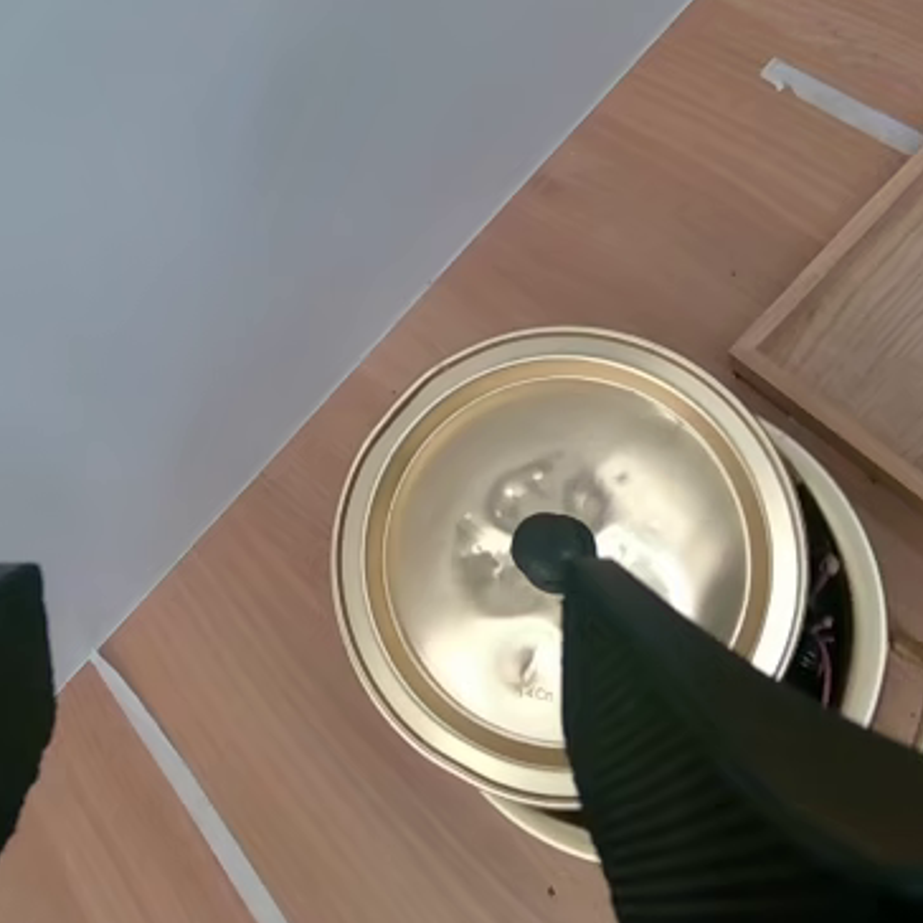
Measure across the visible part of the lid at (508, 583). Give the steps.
Physical span ≈ 17.1 cm
Endpoints: (360, 678), (756, 427)
Apparent span = √((756 - 360)² + (678 - 427)²) = 469 px
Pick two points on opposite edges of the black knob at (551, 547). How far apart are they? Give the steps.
Physical span ≈ 2.6 cm
Endpoints: (526, 573), (578, 521)
Apparent span = √((578 - 526)² + (573 - 521)²) = 74 px
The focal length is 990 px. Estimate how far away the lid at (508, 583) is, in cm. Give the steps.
Distance from the camera = focal length × physical span / apparent span = 990 × 17.1 / 469 = 36.1 cm
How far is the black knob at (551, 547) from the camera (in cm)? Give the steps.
Distance from the camera = focal length × physical span / apparent span = 990 × 2.6 / 74 = 34.8 cm
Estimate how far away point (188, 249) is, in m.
0.393
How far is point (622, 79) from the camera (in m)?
0.514
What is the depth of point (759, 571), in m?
0.336
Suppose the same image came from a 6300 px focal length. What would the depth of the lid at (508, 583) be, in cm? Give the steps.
Distance from the camera = focal length × physical span / apparent span = 6300 × 17.1 / 469 = 229.7 cm
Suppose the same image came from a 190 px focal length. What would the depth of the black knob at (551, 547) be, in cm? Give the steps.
Distance from the camera = focal length × physical span / apparent span = 190 × 2.6 / 74 = 6.7 cm
